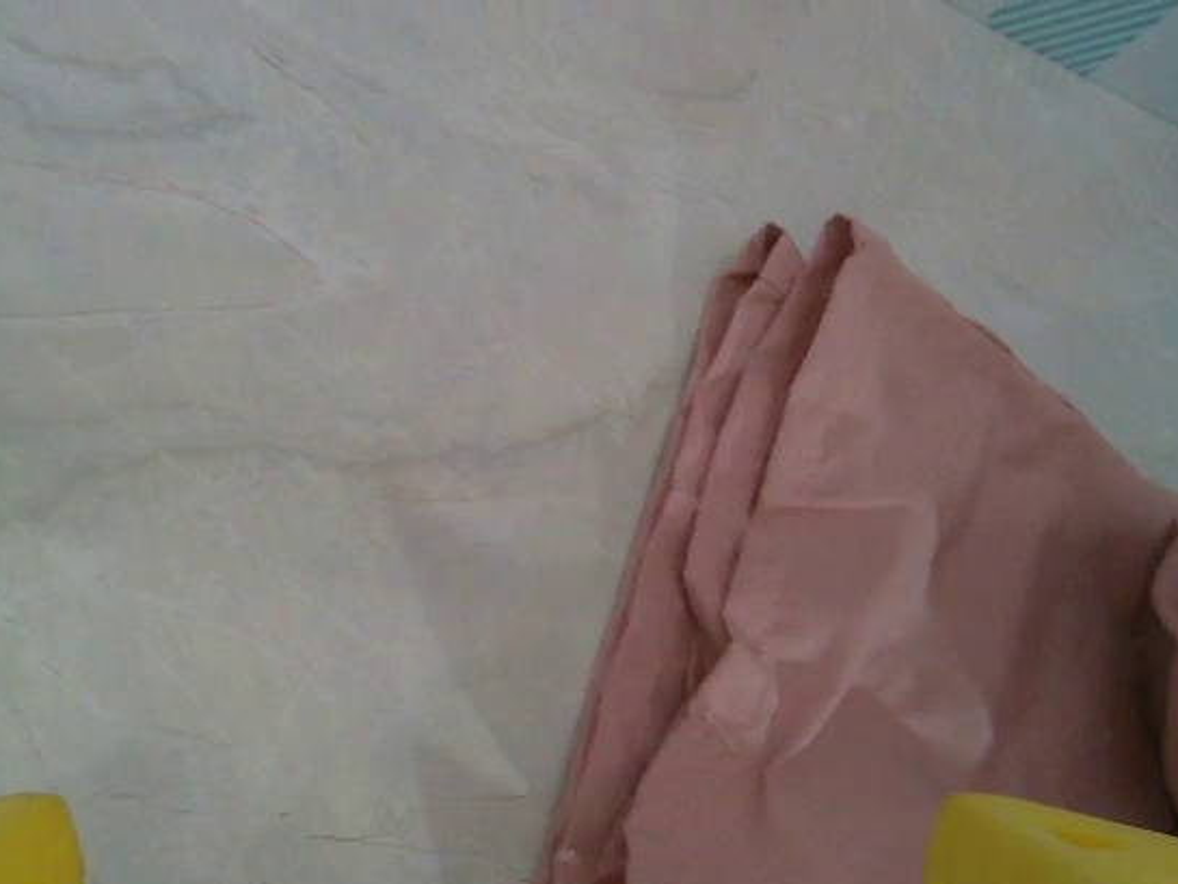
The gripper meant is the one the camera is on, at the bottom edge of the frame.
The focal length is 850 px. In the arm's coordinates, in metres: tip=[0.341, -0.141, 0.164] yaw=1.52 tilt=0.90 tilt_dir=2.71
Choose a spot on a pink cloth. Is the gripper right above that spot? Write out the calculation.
Pink cloth: at (893, 606)
Going straight down, the gripper lands at: (267, 843)
Gap right in the image ~ 0.202 m
Gap up in the image ~ 0.074 m
Image right, in the arm's axes = (cos(yaw), sin(yaw)) = (cos(1.52), sin(1.52)) = (0.051, 0.999)
Image up, in the arm's axes = (-sin(yaw), cos(yaw)) = (-0.999, 0.051)
Move = gap right * image right + gap up * image up = 0.202 * (0.051, 0.999) + 0.074 * (-0.999, 0.051) = (-0.064, 0.206) m
Goal = tip + move = (0.341, -0.141) + (-0.064, 0.206) = (0.277, 0.065) m
Distance to move = sqrt((-0.064)**2 + 0.206**2) = 0.216 m
Lined up (within 0.02 m)? 0.216 >= 0.02, so no
